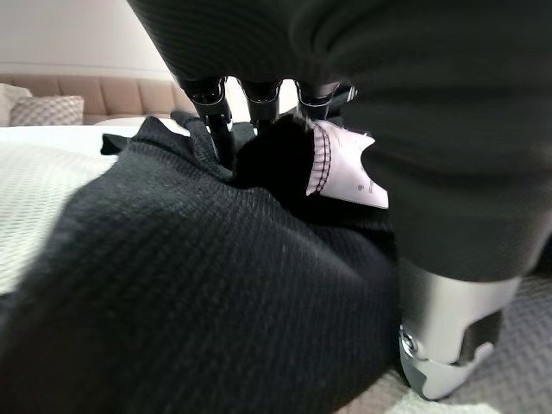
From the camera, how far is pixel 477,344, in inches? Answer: About 2.6 inches
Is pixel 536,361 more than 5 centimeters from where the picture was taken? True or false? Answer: True
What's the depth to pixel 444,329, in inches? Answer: About 2.6 inches
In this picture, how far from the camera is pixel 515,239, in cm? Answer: About 5.1 centimeters
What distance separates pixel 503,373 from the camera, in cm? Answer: About 7.2 centimeters
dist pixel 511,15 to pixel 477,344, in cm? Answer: About 6.9 centimeters
